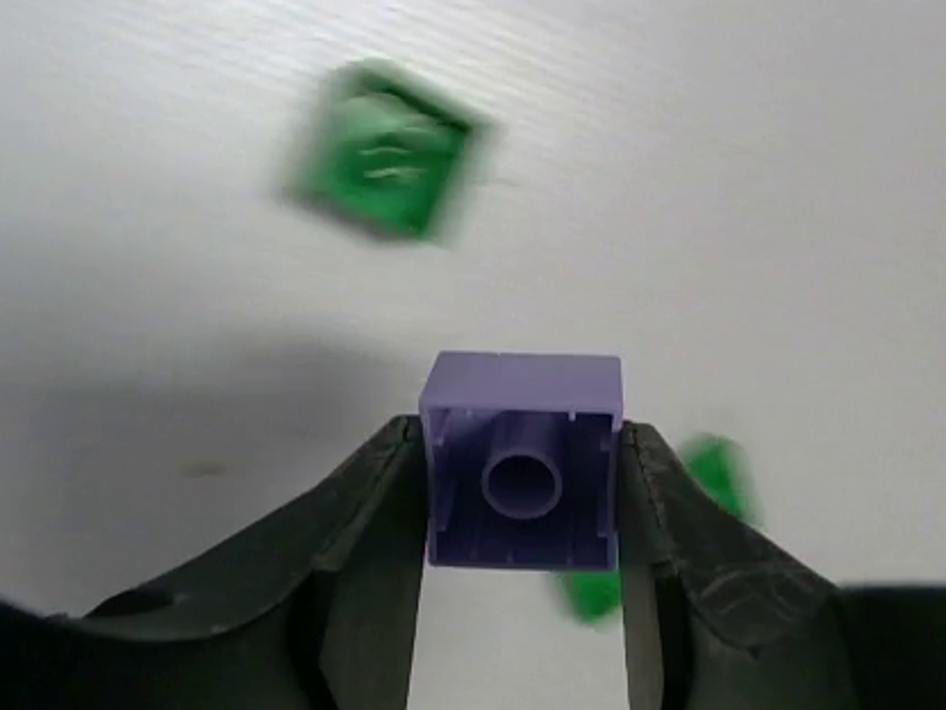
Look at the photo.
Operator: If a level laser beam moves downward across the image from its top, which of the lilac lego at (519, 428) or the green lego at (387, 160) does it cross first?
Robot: the green lego
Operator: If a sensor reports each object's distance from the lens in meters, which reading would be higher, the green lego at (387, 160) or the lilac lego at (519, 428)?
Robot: the green lego
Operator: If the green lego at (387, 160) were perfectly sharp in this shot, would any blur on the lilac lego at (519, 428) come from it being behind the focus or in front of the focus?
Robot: in front of the focus
